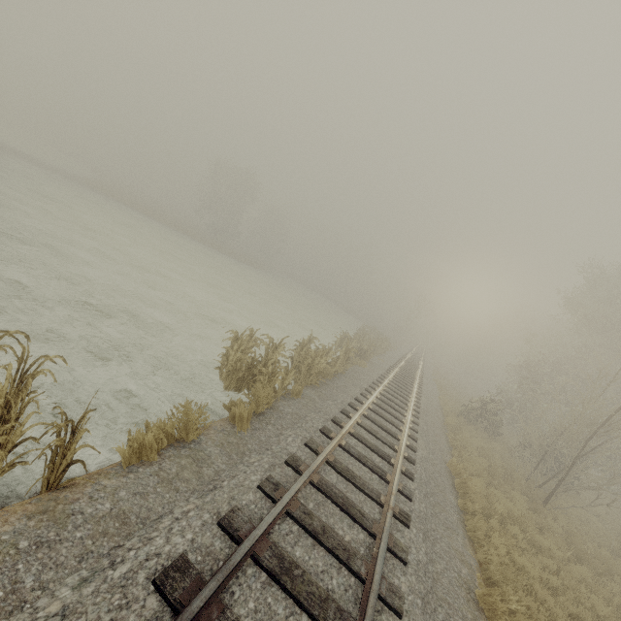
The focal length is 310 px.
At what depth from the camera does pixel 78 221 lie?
18.2 m

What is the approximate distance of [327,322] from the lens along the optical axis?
33906 mm

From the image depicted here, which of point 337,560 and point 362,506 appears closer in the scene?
point 337,560

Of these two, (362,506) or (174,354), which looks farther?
(174,354)

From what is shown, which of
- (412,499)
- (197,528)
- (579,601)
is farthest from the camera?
(579,601)

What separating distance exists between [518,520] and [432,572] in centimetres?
582

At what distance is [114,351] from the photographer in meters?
7.95

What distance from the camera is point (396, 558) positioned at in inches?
196

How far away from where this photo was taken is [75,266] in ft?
38.5

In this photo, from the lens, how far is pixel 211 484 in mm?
4590

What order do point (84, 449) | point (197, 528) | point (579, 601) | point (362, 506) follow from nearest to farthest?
point (197, 528)
point (84, 449)
point (362, 506)
point (579, 601)

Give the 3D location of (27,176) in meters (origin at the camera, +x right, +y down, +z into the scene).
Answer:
(-20.35, -9.67, 22.34)

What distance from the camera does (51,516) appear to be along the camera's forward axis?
3.24 meters

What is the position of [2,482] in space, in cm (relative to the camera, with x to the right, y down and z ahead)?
(-394, 220, 397)

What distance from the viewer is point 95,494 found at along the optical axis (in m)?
3.68

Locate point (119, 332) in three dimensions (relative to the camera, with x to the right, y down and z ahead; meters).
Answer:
(-5.52, 0.63, 8.98)

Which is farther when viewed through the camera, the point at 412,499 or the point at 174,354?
the point at 174,354

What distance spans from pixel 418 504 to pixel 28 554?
676 centimetres

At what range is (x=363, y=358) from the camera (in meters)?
20.6
